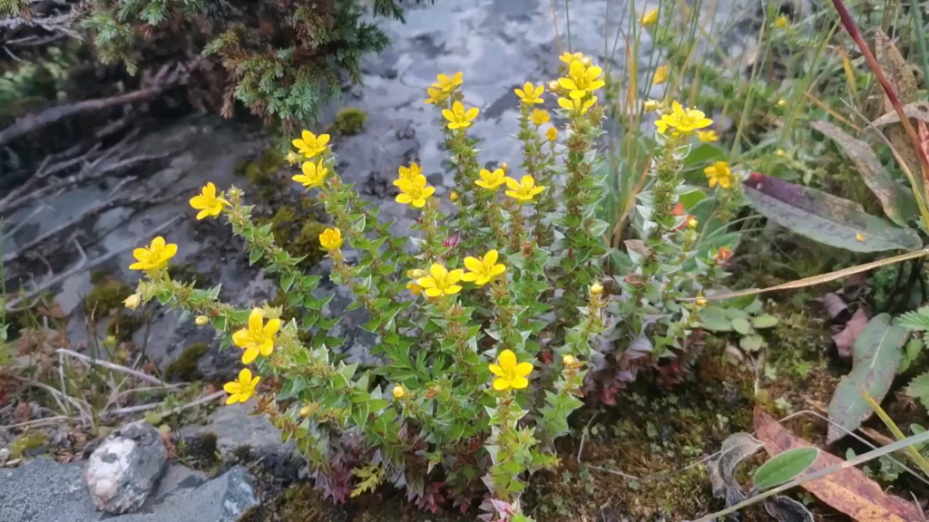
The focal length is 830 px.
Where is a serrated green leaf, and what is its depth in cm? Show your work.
Location: (866, 374)
Edges: (830, 443), (889, 314)
Size in pixels = sqrt((889 - 830)**2 + (443 - 314)**2) = 142 px
Physical size ~ 6.5 cm
Depth = focal length * physical size / size in pixels = 830 * 6.5 / 142 = 38.0 cm
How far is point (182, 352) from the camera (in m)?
0.48
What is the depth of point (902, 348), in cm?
38.6
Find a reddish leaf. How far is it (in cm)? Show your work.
Location: (840, 481)
Edges: (755, 423), (913, 520)
Size in pixels = sqrt((913 - 755)**2 + (520 - 423)**2) = 185 px
Physical size ~ 7.8 cm
Depth = focal length * physical size / size in pixels = 830 * 7.8 / 185 = 35.0 cm
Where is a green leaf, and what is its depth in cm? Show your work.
Location: (826, 217)
Edges: (744, 188), (921, 247)
Size in pixels = sqrt((921 - 744)**2 + (247 - 188)**2) = 187 px
Physical size ~ 9.6 cm
Depth = focal length * physical size / size in pixels = 830 * 9.6 / 187 = 42.6 cm
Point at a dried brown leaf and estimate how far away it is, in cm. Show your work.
Location: (894, 70)
Edges: (879, 29), (904, 102)
Size in pixels = sqrt((904 - 879)**2 + (102 - 29)**2) = 77 px
Physical size ~ 4.0 cm
Depth = focal length * physical size / size in pixels = 830 * 4.0 / 77 = 43.1 cm
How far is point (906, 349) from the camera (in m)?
0.39
